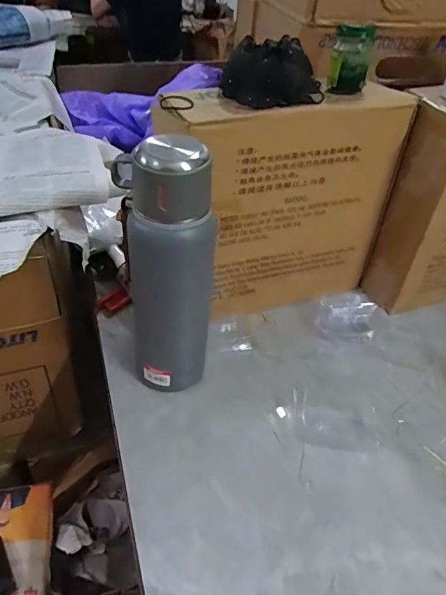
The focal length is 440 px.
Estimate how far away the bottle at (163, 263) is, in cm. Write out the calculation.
Edges: (157, 135), (176, 392)
Real size ≈ 25.8 cm
Size in the image = √((176 - 157)² + (392 - 135)²) = 258 px
Distance = focal length × real size / size in the image = 440 × 25.8 / 258 = 44.0 cm
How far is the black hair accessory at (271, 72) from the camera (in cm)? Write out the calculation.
Edges: (219, 83), (320, 83)
Real size ≈ 10.9 cm
Size in the image = 320 - 219 = 101 px
Distance = focal length × real size / size in the image = 440 × 10.9 / 101 = 47.5 cm
